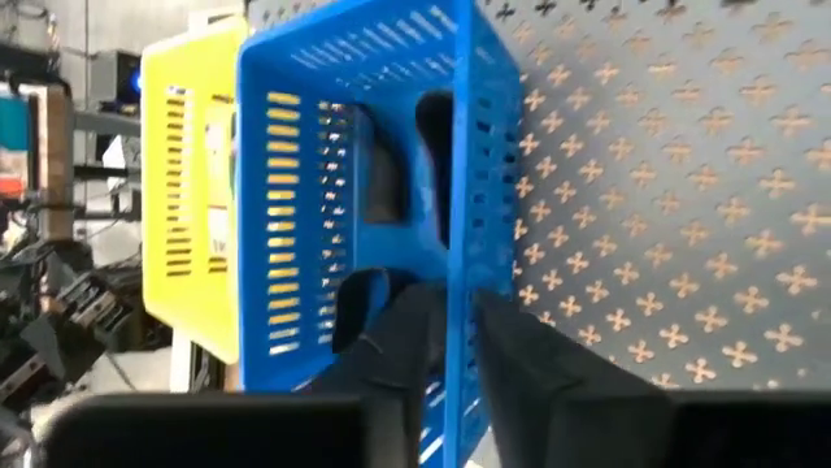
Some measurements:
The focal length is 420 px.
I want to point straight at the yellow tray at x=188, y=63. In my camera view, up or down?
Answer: The answer is up.
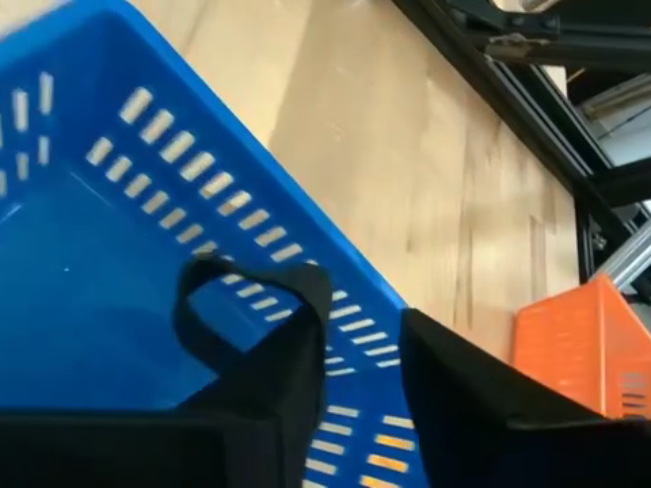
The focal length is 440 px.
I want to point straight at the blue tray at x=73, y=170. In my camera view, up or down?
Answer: The answer is up.
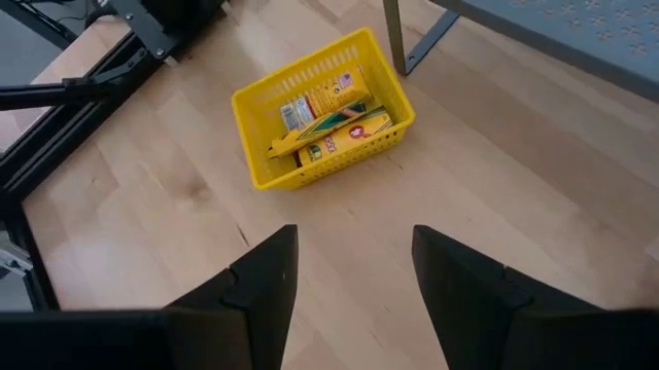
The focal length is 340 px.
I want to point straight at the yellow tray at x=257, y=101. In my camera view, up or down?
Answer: The answer is up.
